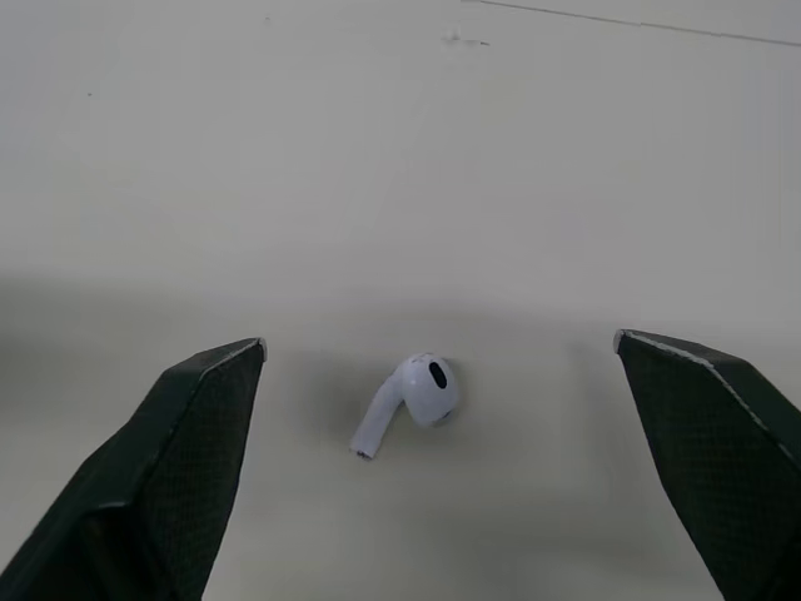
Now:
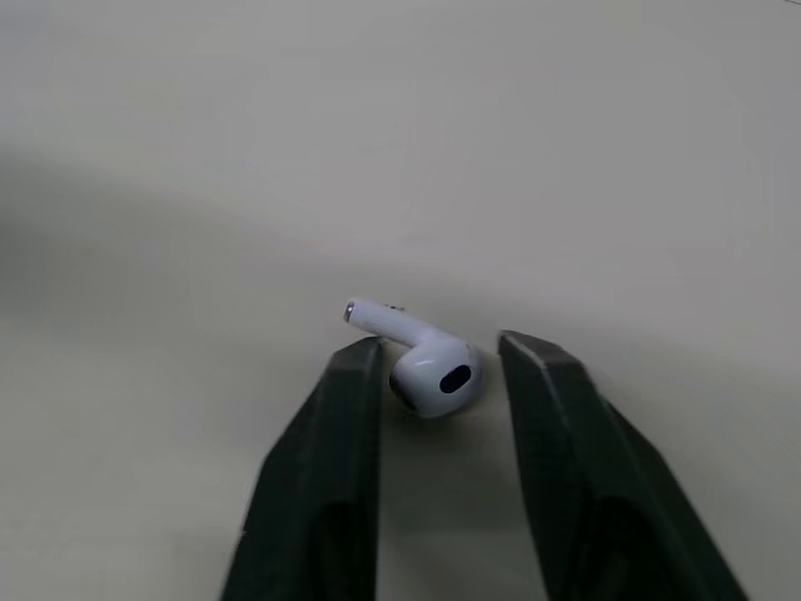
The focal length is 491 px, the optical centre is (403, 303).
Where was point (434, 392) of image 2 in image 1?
moved
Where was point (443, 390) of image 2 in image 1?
moved
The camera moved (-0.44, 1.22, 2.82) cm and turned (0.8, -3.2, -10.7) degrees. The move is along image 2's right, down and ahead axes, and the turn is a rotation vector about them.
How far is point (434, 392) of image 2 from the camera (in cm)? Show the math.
In image 1: it moved, so can't triangulate
Estimated depth ≈ 8.9 cm
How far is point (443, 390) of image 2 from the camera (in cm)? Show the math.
In image 1: it moved, so can't triangulate
Estimated depth ≈ 8.9 cm
